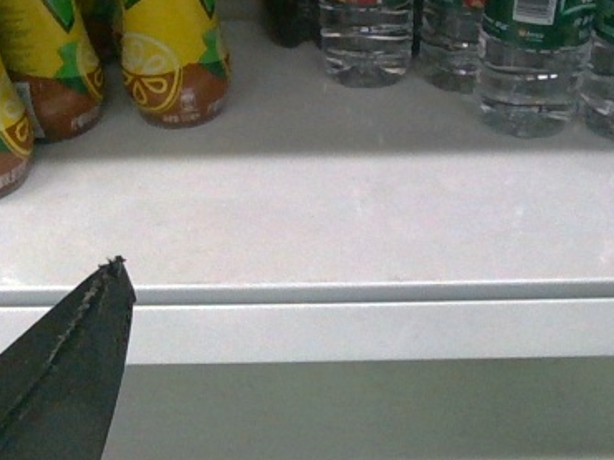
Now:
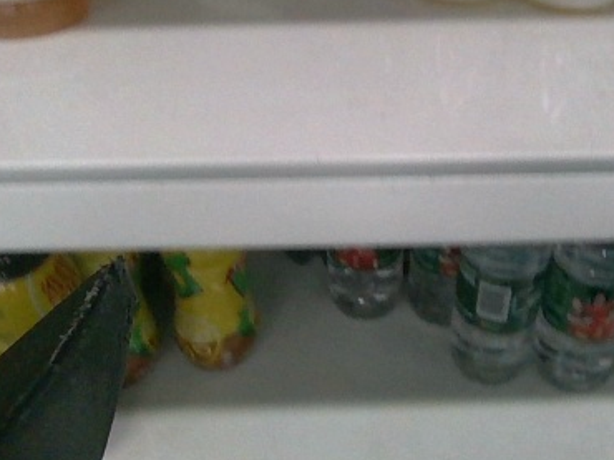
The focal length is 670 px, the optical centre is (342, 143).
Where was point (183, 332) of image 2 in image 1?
[131, 64]
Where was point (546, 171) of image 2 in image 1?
out of view
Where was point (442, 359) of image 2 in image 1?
[463, 118]
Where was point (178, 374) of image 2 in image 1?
[125, 129]
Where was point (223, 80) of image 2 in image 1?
out of view
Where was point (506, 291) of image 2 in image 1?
out of view
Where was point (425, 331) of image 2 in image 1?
[440, 97]
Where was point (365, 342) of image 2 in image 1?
[365, 105]
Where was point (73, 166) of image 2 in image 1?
out of view
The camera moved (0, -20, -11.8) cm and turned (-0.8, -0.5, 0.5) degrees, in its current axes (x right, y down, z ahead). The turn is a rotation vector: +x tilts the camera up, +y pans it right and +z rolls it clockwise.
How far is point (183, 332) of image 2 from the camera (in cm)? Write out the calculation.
In image 1: (131, 64)
Lens distortion: small
With the camera's turn undone = (131, 64) rotated by (0.8, 0.5, -0.5) degrees = (136, 57)
Shift in y = 57 - 332 = -275 px
Pixels from centre = 57 - 143 = -86 px
Depth = (focal length * move down - pixels from centre * move ahead) / shift = (670 * (-20) - (-86) * (-11.8)) / (-275) = (-13400 - 1014.8) / (-275) = -14414.8 / (-275) = 52.4 cm
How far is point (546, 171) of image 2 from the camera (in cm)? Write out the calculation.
In image 1: out of view, so can't triangulate
Estimated depth ~ 26.9 cm
